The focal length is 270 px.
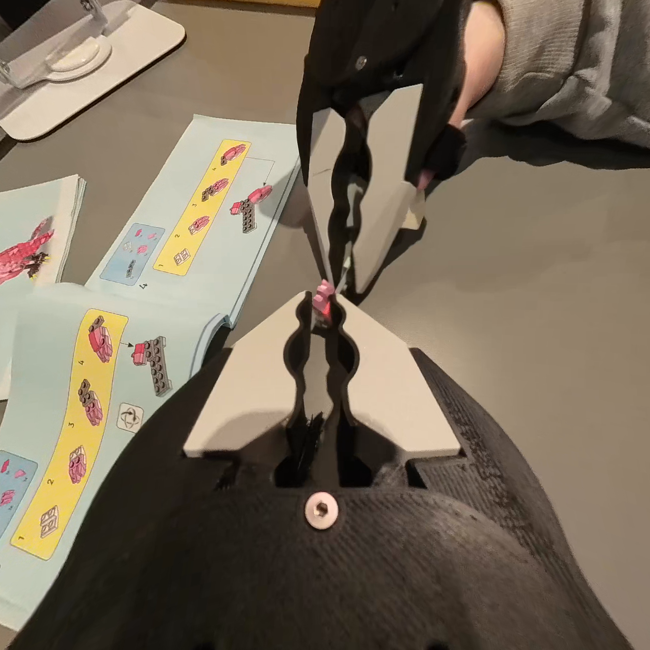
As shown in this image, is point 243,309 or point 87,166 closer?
point 243,309

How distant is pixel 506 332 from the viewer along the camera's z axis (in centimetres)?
17.0

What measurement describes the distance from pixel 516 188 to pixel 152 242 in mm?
285

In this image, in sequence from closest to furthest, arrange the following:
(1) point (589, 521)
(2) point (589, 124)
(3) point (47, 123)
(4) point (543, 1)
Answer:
1. (1) point (589, 521)
2. (4) point (543, 1)
3. (2) point (589, 124)
4. (3) point (47, 123)

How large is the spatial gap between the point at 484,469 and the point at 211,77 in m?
0.404

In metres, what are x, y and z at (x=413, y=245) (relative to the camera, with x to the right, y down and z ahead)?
(0.064, -0.057, 0.197)

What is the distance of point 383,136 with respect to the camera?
0.137 m

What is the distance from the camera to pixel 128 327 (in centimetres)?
16.5

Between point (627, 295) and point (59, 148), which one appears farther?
point (59, 148)

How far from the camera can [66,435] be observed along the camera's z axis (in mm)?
169

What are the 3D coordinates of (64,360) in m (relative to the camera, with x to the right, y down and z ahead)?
(-0.161, 0.022, 0.168)

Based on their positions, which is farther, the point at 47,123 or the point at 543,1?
the point at 47,123

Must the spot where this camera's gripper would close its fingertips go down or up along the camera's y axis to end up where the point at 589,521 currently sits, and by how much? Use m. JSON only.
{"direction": "down", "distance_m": 0.112}

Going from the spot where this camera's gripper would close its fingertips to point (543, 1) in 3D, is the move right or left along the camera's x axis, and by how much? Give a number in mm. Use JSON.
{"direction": "right", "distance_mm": 126}

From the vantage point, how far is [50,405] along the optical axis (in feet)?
0.563

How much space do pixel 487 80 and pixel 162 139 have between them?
27.4cm

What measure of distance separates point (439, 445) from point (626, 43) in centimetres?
26.5

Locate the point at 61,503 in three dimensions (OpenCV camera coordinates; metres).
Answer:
(-0.155, 0.104, 0.160)

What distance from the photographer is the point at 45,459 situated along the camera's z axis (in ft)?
0.551

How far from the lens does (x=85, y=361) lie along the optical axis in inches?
6.56

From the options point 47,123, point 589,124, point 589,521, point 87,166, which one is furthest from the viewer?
point 47,123

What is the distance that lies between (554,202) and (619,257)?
5.5cm

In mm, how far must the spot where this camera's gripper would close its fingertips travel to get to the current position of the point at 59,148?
333

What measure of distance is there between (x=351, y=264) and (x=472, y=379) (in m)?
0.099

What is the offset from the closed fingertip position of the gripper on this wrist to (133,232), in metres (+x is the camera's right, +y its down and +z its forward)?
(-0.158, -0.061, 0.072)

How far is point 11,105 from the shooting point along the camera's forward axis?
0.300 m

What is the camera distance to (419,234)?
0.200 meters
